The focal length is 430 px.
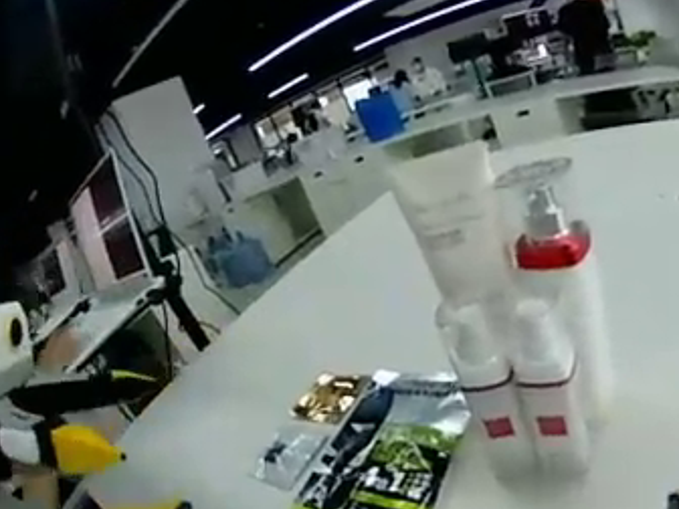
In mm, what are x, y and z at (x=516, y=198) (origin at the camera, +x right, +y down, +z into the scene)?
(87, -30, 199)

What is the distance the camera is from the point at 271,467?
0.331 meters

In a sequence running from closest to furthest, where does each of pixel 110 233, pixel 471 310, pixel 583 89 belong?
pixel 471 310 → pixel 110 233 → pixel 583 89

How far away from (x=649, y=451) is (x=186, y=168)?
4.624 meters

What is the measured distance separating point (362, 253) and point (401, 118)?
2518 millimetres

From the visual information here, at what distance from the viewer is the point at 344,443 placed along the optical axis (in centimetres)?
31.2

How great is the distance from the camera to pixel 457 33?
462.9 cm

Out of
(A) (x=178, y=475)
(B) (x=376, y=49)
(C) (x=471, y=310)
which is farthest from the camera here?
(B) (x=376, y=49)

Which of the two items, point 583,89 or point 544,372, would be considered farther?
point 583,89

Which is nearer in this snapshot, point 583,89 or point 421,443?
point 421,443

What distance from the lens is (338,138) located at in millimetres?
3324

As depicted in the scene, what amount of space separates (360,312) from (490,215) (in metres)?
0.343

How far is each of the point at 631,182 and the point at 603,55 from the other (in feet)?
10.530

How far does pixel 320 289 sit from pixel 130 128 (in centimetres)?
423.3

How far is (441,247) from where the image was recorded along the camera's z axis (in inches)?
8.95

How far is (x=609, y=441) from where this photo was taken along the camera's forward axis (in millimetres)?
198

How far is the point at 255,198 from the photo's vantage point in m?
3.890

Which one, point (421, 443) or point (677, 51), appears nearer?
point (421, 443)

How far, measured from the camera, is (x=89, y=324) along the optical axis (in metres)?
0.711

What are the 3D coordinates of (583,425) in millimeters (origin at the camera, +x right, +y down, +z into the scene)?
(123, 86, 178)

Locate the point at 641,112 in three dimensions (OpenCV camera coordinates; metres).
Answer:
(2.062, -1.126, 2.355)

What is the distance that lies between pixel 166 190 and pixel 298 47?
2.516 meters

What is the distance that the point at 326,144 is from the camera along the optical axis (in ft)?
10.658
